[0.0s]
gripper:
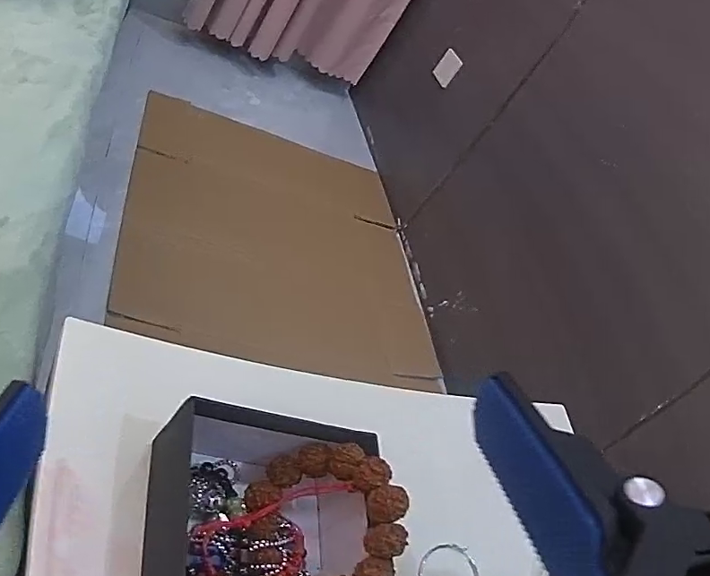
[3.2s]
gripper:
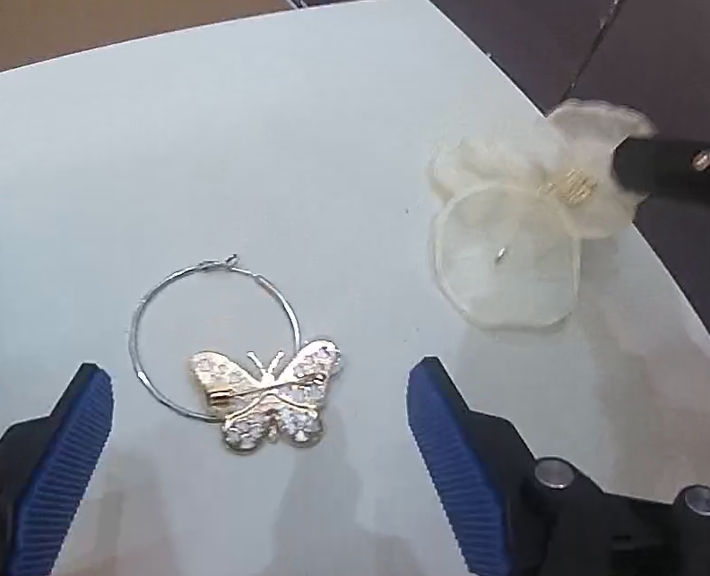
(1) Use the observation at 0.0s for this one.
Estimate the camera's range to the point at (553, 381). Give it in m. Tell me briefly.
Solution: It's about 0.940 meters away.
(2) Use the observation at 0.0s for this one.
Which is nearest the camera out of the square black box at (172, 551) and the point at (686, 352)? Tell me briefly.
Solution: Should be the square black box at (172, 551).
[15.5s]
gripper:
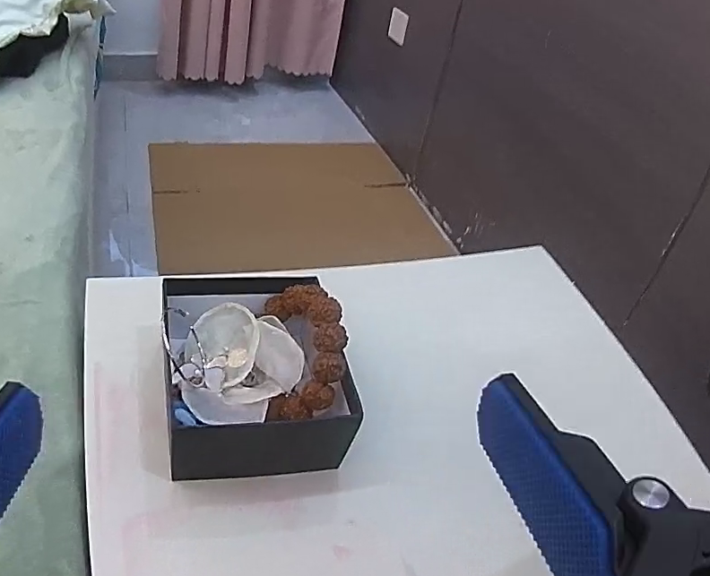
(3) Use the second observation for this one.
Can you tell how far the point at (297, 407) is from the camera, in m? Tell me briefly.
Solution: 0.159 meters.
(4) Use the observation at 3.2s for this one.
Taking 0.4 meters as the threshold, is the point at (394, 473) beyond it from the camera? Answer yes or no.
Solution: no
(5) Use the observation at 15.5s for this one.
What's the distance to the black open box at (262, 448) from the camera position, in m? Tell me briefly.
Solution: I'd say 0.296 meters.
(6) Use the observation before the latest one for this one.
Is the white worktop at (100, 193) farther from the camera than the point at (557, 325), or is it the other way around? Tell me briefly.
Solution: The point at (557, 325) lies farther out.
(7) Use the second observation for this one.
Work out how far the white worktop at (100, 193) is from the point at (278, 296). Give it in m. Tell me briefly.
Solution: My estimate is 0.072 meters.
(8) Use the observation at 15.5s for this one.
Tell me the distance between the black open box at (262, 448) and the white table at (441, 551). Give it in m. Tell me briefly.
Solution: It comes to 0.129 meters.
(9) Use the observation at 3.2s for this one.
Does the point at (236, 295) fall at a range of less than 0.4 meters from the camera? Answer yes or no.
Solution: yes
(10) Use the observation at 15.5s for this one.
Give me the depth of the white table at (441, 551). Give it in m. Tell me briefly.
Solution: About 0.309 meters.
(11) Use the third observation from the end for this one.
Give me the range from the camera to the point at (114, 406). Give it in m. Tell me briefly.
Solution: 0.275 meters or so.
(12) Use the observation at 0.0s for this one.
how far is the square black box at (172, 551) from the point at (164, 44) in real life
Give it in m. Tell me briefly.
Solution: roughly 1.541 meters
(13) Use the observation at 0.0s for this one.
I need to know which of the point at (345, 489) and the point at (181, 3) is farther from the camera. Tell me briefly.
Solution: It's the point at (181, 3).
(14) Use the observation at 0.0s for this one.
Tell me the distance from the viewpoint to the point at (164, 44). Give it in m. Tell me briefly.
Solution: 1.418 meters from the camera.
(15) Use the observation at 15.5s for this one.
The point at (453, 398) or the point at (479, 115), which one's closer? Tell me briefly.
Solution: Going with the point at (453, 398).
